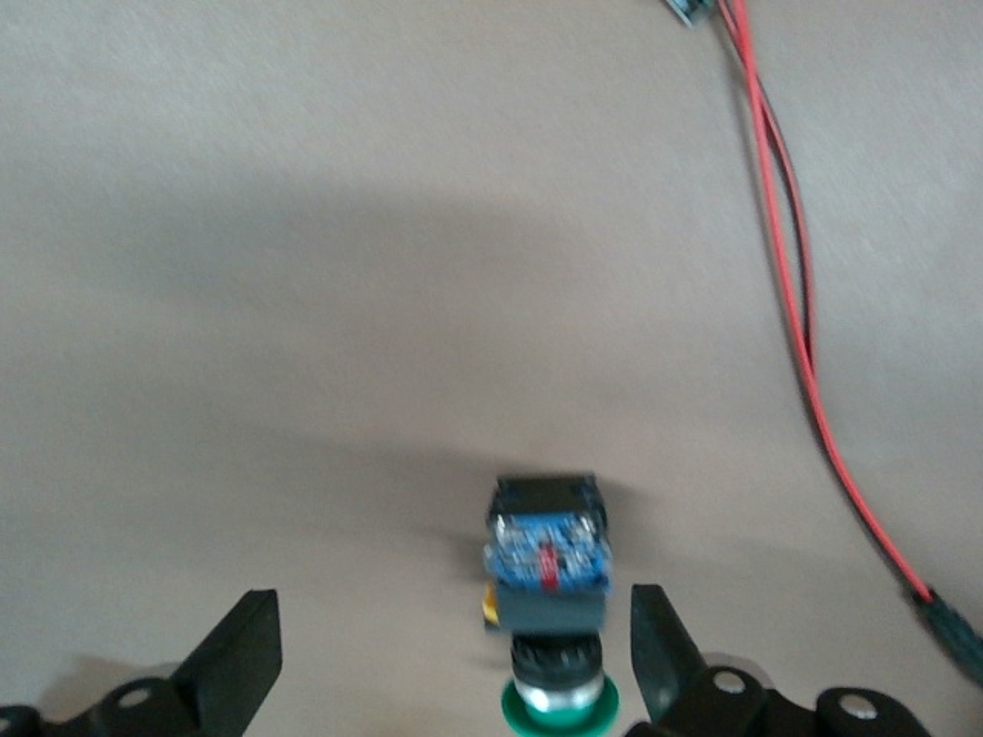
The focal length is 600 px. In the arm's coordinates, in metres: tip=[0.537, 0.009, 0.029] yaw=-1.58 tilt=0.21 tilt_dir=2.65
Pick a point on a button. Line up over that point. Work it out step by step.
Button: at (550, 593)
Spot straight below the gripper: (477, 527)
Offset right in the picture ≈ 0.025 m
Offset up in the picture ≈ -0.006 m
Picture right, in the arm's axes = (cos(yaw), sin(yaw)) = (cos(-1.58), sin(-1.58)) = (-0.009, -1.000)
Picture up, in the arm's axes = (-sin(yaw), cos(yaw)) = (1.000, -0.009)
Move = offset right · picture right + offset up · picture up = 0.025 · (-0.009, -1.000) + (-0.006) · (1.000, -0.009) = (-0.006, -0.025) m
New position = tip + move = (0.537, 0.009) + (-0.006, -0.025) = (0.531, -0.016) m
Length of the move = √((-0.006)² + (-0.025)²) = 0.026 m
Lined up already (within 0.02 m)? 0.026 ≥ 0.02, so no
